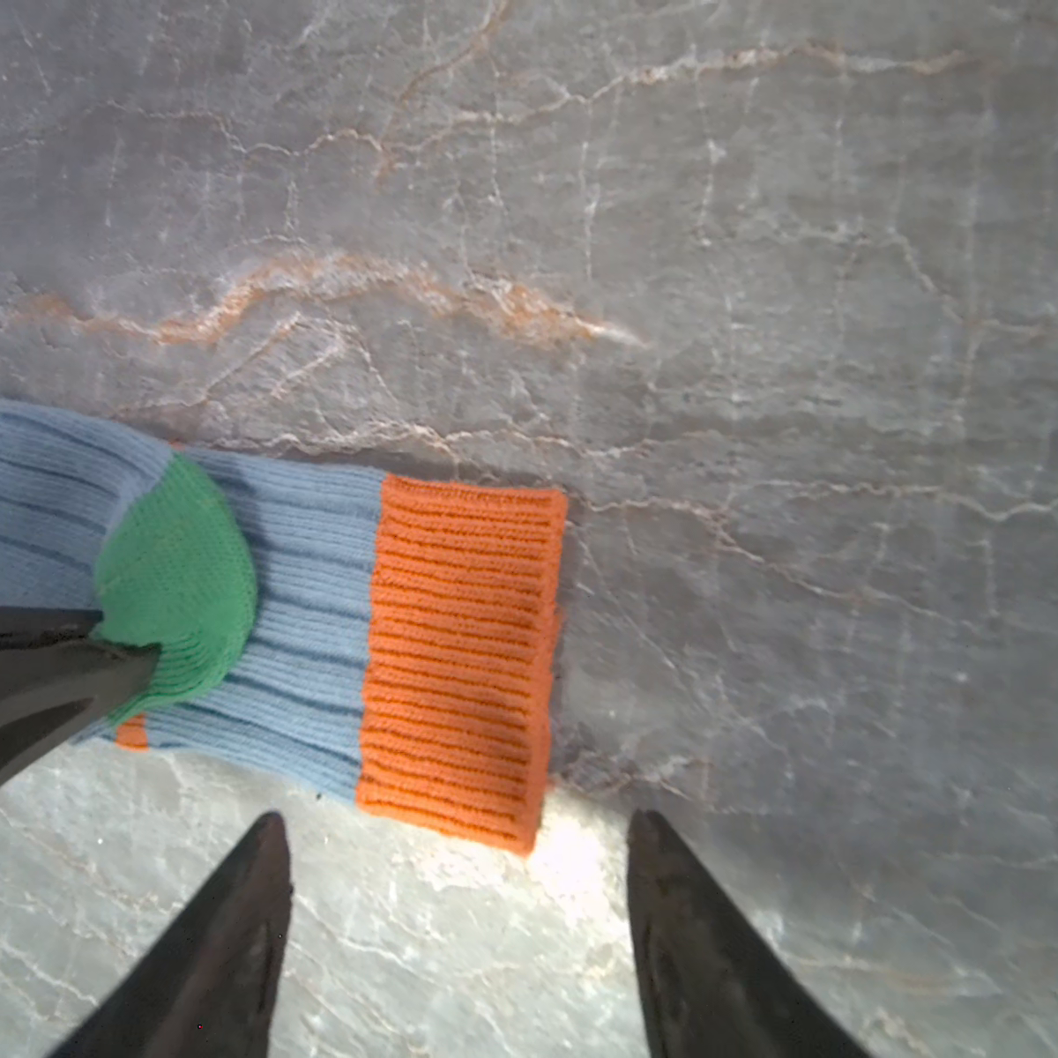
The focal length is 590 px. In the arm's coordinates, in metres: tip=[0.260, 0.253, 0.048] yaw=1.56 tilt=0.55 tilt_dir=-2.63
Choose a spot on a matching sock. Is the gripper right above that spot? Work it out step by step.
Matching sock: pixel (340, 600)
Spot straight below the gripper: (498, 776)
Offset right in the picture ≈ -0.039 m
Offset up in the picture ≈ 0.032 m
Picture right, in the arm's axes = (cos(yaw), sin(yaw)) = (cos(1.56), sin(1.56)) = (0.011, 1.000)
Picture up, in the arm's axes = (-sin(yaw), cos(yaw)) = (-1.000, 0.011)
Move = offset right × picture right + offset up × picture up = -0.039 × (0.011, 1.000) + 0.032 × (-1.000, 0.011) = (-0.032, -0.039) m
Goal = tip + move = (0.260, 0.253) + (-0.032, -0.039) = (0.228, 0.214) m
Length of the move = √((-0.032)² + (-0.039)²) = 0.050 m
Lined up (within 0.02 m)? 0.050 ≥ 0.02, so no
